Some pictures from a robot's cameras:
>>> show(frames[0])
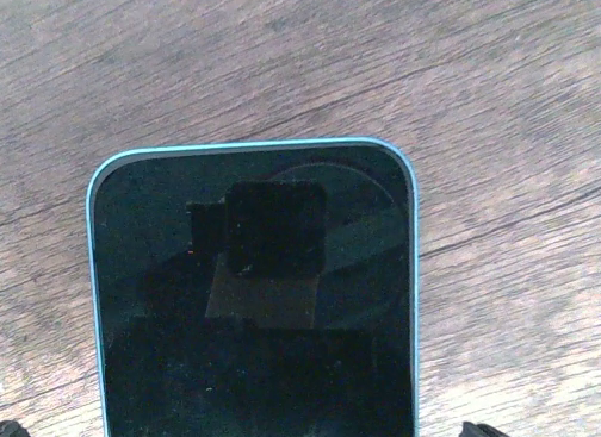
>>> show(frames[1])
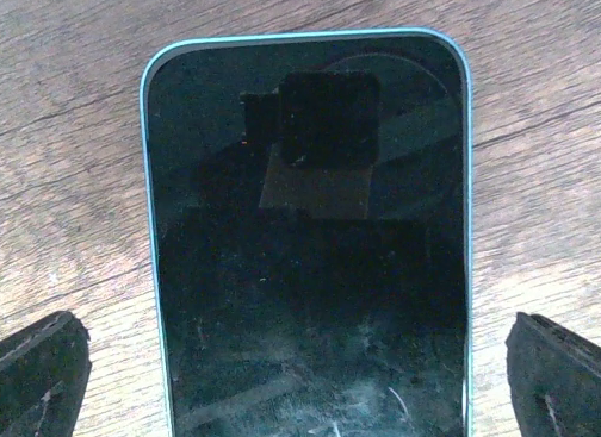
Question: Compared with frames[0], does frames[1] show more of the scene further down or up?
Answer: Down

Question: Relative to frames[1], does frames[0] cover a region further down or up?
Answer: Up

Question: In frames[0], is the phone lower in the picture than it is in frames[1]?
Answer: Yes

